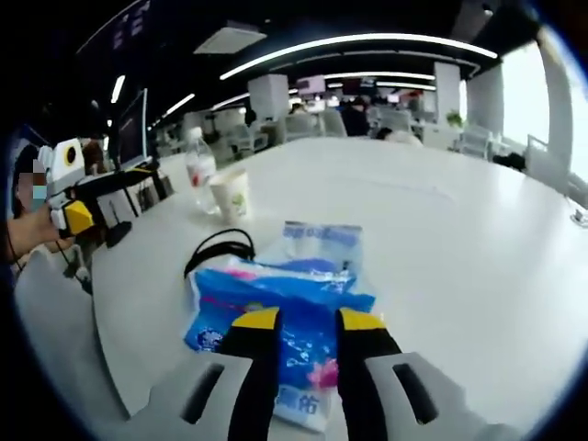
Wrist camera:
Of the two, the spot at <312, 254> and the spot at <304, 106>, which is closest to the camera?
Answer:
The spot at <312, 254>.
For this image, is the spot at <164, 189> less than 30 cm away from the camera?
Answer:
Nope.
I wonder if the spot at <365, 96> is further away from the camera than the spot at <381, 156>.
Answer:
Yep.
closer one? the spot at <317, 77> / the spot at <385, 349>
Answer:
The spot at <385, 349>.
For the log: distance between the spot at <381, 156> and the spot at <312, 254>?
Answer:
Approximately 52.9 cm.
